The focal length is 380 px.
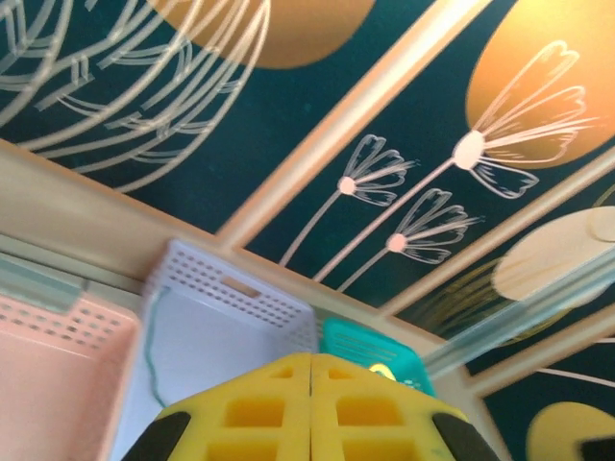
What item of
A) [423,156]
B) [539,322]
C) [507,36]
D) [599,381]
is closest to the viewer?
[507,36]

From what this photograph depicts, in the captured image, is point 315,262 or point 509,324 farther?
point 509,324

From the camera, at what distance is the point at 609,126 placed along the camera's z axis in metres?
0.49

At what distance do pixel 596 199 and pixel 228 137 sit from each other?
56.7cm

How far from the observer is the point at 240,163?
43.8cm

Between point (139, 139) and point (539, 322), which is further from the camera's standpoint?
point (539, 322)

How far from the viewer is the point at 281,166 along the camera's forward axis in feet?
1.47

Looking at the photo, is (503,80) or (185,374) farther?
(185,374)

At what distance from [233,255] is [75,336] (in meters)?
0.22

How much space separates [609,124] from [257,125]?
0.45 meters

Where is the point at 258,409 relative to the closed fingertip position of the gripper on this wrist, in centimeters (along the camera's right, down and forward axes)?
(-1.0, 0.0, -2.1)

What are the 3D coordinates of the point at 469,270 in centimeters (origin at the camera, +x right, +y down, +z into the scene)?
(28.7, 6.6, 66.5)

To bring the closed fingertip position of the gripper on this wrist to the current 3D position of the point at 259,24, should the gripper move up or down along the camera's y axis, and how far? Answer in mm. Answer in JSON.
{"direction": "up", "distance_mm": 222}

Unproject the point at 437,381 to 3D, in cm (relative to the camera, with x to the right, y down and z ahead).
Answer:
(30.2, 34.1, 86.4)

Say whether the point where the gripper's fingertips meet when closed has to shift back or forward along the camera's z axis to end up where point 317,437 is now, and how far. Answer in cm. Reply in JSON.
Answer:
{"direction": "back", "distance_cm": 3.5}

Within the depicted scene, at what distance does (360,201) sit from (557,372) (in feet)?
1.76

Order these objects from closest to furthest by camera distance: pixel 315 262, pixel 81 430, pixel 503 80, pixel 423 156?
1. pixel 81 430
2. pixel 503 80
3. pixel 423 156
4. pixel 315 262

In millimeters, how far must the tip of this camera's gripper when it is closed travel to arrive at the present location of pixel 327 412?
29

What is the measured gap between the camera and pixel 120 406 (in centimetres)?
32.3

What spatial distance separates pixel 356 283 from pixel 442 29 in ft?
1.29

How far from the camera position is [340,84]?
1.287 feet

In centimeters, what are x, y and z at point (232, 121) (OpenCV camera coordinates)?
(-7.8, -11.7, 40.1)

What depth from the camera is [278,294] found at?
579 mm

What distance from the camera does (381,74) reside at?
39.1 cm

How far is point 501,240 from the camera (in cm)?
62.2

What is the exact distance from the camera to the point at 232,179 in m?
0.45

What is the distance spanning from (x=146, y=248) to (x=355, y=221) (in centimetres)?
28.4
